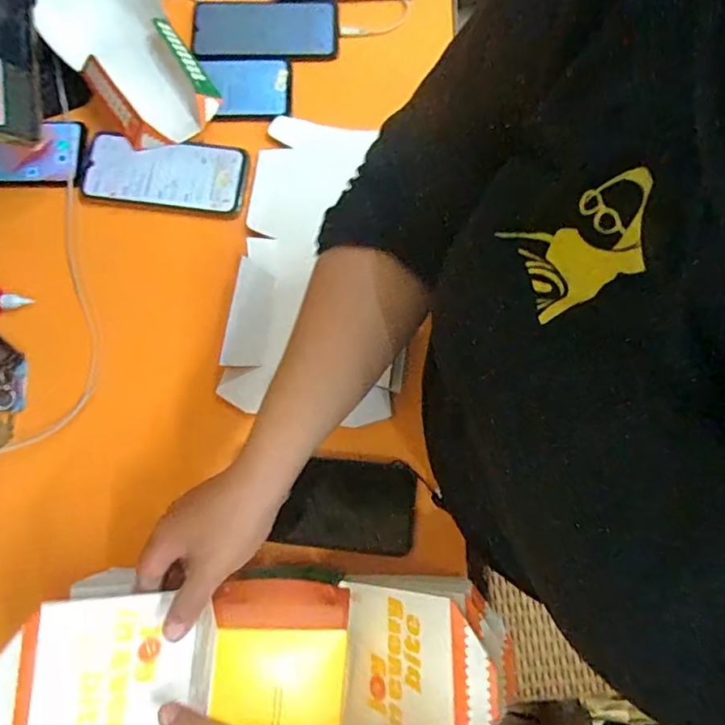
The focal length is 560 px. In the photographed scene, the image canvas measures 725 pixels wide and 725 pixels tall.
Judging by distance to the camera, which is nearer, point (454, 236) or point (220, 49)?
point (454, 236)

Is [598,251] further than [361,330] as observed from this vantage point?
No

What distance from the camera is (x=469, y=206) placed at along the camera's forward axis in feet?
1.39

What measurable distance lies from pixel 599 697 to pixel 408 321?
11.08 inches

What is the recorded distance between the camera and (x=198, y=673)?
1.329 ft

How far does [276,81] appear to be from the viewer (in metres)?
0.61

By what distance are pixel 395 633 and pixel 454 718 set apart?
67mm

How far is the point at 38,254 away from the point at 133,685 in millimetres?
437

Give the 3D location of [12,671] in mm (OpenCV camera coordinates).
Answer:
(-217, 191, 345)

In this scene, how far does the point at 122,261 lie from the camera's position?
0.56 meters

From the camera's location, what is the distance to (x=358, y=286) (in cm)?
37.3

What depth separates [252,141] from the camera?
0.60 m

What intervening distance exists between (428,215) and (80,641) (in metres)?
0.38

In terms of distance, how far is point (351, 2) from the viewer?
63.7 centimetres

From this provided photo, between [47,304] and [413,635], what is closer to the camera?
[413,635]

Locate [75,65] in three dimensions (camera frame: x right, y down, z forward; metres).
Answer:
(-0.303, -0.315, 0.582)

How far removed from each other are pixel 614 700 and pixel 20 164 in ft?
2.35

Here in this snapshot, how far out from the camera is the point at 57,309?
58.8cm

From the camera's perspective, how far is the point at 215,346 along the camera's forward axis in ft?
1.87

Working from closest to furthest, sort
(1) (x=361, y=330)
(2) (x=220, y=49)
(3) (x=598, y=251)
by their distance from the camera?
(3) (x=598, y=251) < (1) (x=361, y=330) < (2) (x=220, y=49)

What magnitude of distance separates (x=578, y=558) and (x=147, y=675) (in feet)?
1.09

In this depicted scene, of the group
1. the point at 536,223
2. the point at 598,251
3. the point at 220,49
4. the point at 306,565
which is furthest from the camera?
the point at 220,49

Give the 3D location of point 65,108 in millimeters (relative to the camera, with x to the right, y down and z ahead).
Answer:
(-326, -279, 605)
